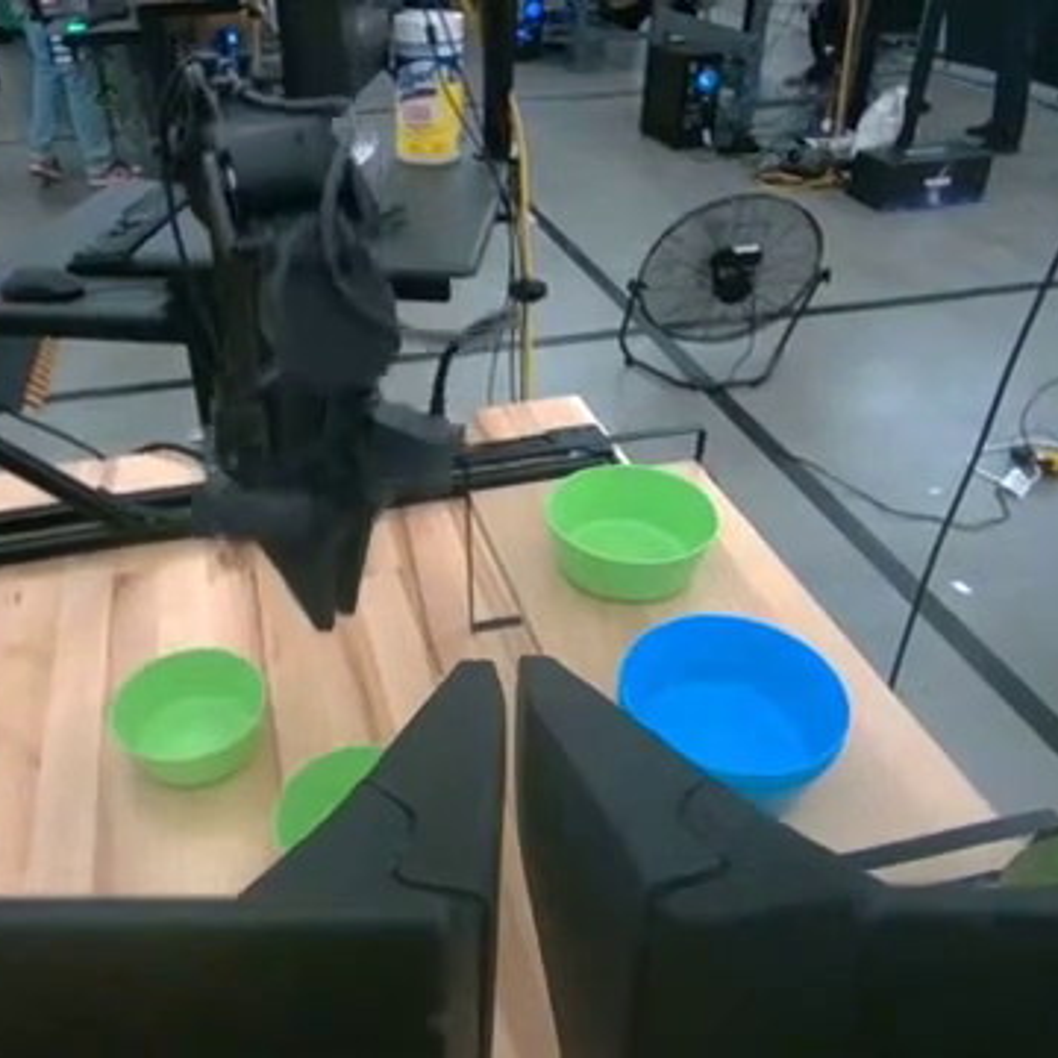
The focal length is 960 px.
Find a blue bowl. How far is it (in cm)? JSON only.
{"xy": [730, 689], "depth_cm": 55.9}
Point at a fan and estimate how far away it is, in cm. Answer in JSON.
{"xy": [730, 277], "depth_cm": 283.2}
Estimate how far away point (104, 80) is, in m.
4.224
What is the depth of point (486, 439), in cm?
110.5
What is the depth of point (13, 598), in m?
0.902
